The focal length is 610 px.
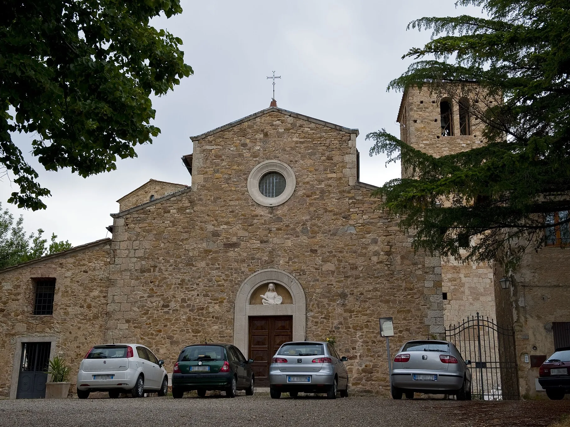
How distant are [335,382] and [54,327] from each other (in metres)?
8.78

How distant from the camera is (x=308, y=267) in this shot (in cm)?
1727

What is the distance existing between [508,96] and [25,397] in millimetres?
14329

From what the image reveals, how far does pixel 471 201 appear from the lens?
506 inches

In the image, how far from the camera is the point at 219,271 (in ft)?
57.3

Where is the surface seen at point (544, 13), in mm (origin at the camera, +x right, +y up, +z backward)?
(4223, 3254, -9967)

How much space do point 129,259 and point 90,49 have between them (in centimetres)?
1044

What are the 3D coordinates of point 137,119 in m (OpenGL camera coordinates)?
(-2.04, 1.30, -8.46)

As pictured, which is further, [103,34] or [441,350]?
[441,350]

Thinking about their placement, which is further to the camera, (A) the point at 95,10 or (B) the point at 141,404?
(B) the point at 141,404

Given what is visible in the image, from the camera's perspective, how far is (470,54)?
10.8 m

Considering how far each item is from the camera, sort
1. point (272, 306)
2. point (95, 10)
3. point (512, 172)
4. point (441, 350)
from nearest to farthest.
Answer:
point (95, 10), point (512, 172), point (441, 350), point (272, 306)

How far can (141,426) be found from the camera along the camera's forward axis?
24.4ft

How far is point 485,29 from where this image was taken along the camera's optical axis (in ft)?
35.8

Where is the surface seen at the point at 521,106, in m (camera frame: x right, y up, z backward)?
(3.89, 1.76, -10.10)

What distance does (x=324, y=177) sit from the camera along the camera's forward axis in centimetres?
1799

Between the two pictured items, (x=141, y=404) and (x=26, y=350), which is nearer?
(x=141, y=404)

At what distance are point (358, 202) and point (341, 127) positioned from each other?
2.42 meters

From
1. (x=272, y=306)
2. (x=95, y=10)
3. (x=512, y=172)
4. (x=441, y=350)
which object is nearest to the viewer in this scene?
(x=95, y=10)

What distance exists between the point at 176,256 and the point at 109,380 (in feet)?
17.4

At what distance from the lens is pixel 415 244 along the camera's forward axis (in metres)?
12.0

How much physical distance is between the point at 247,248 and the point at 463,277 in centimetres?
990

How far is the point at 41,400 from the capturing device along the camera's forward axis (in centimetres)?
1254
